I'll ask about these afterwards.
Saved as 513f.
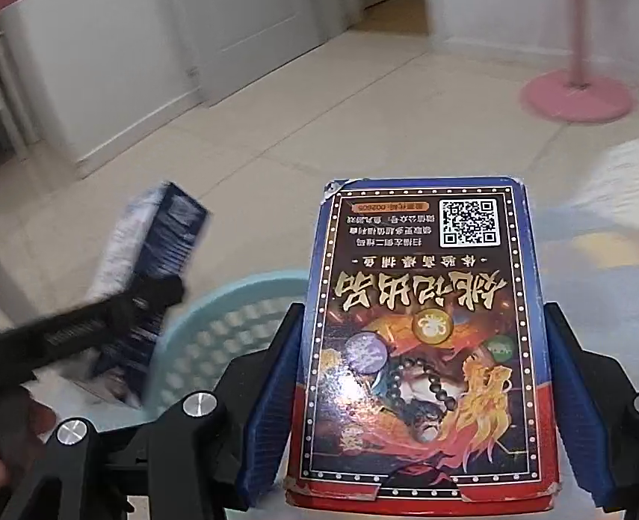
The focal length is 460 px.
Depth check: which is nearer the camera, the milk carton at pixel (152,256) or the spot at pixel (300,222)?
the milk carton at pixel (152,256)

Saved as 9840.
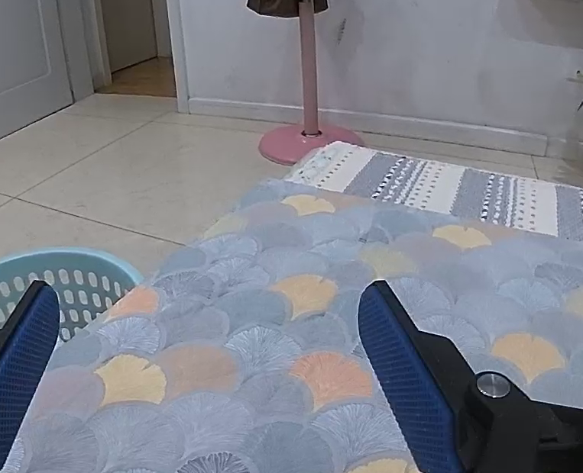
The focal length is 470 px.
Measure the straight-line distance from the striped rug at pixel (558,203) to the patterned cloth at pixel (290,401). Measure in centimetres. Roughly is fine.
39 centimeters

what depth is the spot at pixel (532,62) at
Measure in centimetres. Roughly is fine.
141 centimeters

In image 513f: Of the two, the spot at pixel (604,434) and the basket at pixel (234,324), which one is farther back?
the basket at pixel (234,324)

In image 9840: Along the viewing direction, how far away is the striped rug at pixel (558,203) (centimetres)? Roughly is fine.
48 centimeters

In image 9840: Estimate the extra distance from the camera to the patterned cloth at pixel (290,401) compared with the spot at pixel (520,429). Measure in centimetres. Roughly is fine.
21 centimeters

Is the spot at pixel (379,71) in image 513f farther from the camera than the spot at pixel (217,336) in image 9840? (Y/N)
Y

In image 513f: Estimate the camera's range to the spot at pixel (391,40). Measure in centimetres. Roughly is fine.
203 centimeters

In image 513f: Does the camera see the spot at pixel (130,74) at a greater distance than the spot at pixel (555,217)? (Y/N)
Y

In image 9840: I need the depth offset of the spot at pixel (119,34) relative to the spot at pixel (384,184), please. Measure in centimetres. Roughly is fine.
223 centimeters

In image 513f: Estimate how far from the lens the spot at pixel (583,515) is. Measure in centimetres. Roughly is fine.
19 centimeters

